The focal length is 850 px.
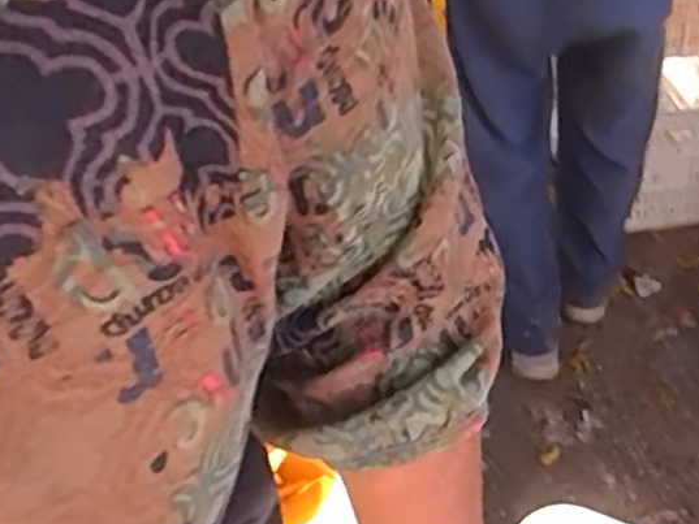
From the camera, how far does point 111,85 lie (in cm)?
20.7

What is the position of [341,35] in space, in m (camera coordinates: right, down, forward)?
(0.000, -0.066, 0.261)

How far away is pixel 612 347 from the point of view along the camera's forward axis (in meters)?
1.53

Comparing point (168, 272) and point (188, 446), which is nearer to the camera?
point (168, 272)

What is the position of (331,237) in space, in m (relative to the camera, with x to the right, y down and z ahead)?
(-0.004, -0.008, 0.316)

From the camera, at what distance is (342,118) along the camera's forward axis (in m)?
0.28

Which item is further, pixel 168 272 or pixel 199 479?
pixel 199 479

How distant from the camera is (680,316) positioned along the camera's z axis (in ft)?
5.20

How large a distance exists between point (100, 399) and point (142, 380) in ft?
0.04

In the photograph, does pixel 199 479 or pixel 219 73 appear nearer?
pixel 219 73

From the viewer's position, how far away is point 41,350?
0.22m

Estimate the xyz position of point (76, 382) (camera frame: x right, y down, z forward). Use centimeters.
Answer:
(-6.5, 3.1, 23.4)

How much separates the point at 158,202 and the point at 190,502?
109 millimetres

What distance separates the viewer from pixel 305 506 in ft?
2.28

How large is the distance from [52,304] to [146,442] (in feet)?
0.19

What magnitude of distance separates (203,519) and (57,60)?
0.16 m

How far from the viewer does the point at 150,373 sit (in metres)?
0.25

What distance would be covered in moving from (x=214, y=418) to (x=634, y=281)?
60.43 inches

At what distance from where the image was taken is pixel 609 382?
1.46 m

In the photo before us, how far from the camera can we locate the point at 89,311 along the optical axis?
0.748 feet

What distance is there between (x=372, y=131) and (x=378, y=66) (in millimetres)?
22
